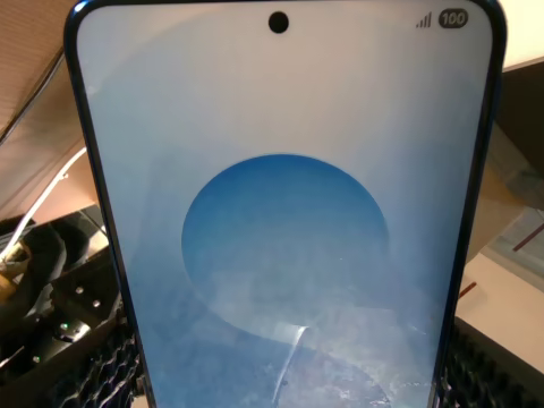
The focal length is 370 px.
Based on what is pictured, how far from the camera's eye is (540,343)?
203.5 cm

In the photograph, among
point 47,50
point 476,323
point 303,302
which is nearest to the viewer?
point 303,302

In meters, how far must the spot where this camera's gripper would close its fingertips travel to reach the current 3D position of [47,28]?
0.337

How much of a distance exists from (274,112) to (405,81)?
24mm

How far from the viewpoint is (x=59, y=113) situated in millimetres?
439

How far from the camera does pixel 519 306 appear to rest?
235.6 centimetres

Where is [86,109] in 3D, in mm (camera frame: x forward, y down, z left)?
(71, -18, 35)

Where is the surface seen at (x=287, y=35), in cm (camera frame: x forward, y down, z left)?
(6.3, -2.9, -0.3)

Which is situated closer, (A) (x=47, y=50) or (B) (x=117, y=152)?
(B) (x=117, y=152)

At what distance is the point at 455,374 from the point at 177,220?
0.072 m

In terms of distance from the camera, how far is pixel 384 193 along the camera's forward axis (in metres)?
0.073

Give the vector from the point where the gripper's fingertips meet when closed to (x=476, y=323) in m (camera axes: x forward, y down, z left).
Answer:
(2.463, 0.827, -1.469)

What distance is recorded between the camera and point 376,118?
0.068 metres

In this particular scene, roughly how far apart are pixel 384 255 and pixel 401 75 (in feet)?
0.121

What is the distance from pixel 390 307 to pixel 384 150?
3.7 cm

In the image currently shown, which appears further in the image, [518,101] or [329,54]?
[518,101]

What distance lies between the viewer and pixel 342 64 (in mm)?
65

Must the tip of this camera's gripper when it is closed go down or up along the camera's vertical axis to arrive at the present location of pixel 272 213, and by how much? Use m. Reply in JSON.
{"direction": "up", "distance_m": 0.032}

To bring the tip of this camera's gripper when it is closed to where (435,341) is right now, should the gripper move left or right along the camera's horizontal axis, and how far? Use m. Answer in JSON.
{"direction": "right", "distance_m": 0.035}

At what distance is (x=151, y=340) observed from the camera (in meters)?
0.092

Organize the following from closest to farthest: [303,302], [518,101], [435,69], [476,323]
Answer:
[435,69], [303,302], [518,101], [476,323]

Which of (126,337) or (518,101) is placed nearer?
(126,337)

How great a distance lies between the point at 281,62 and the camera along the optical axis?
2.58 inches

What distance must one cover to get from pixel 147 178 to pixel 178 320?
35mm

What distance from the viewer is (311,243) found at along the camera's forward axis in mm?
79

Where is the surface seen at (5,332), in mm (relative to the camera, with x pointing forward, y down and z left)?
(436, 148, 307)

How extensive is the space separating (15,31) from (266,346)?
0.321m
